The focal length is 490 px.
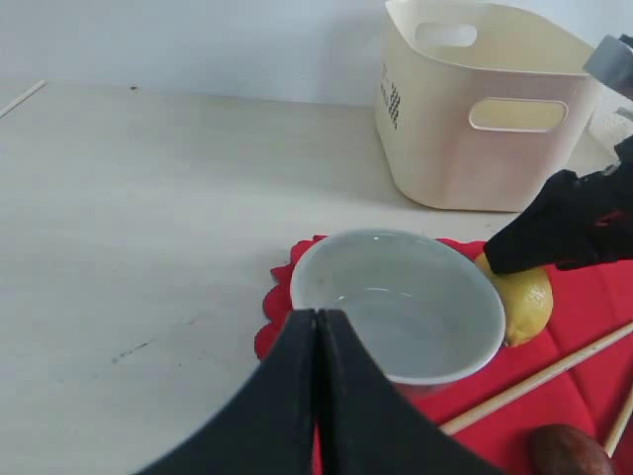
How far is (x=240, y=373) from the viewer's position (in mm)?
299

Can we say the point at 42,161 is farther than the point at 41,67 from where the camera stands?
No

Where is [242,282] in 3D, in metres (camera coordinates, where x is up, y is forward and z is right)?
(-0.050, 0.363, -0.054)

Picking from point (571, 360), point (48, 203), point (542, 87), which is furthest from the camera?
point (48, 203)

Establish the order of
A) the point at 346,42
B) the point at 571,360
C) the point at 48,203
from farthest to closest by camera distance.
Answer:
the point at 346,42 → the point at 48,203 → the point at 571,360

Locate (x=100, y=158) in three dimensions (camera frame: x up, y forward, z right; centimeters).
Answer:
(5.7, 49.5, -21.6)

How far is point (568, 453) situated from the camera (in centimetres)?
24.5

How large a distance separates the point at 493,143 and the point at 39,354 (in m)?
0.363

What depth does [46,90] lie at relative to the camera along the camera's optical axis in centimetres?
62.1

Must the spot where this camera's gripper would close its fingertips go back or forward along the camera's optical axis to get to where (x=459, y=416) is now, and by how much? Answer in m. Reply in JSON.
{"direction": "forward", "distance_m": 0.158}

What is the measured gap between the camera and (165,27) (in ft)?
1.962

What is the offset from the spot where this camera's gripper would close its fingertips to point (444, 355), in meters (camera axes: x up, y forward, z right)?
(-0.052, 0.173, 0.076)

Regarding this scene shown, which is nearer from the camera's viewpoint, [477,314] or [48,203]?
[477,314]

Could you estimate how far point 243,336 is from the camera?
322 millimetres

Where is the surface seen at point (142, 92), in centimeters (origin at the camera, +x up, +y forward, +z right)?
(16.0, 63.6, -22.3)

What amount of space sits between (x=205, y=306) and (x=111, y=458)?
112 millimetres

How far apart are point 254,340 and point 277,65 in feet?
1.339

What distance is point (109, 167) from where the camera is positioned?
0.482 m

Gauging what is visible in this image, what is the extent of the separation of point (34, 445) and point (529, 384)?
0.914 feet

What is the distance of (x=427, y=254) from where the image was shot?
30.7cm

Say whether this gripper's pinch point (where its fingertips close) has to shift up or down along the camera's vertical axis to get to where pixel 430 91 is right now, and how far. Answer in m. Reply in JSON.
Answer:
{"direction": "up", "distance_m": 0.131}

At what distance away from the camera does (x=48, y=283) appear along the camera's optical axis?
13.77 inches

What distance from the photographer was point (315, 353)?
96 mm

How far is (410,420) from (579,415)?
0.265 meters

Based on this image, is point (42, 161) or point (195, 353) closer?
point (195, 353)

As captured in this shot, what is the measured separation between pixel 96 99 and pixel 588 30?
0.602m

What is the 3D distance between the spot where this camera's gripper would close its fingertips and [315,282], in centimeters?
17.9
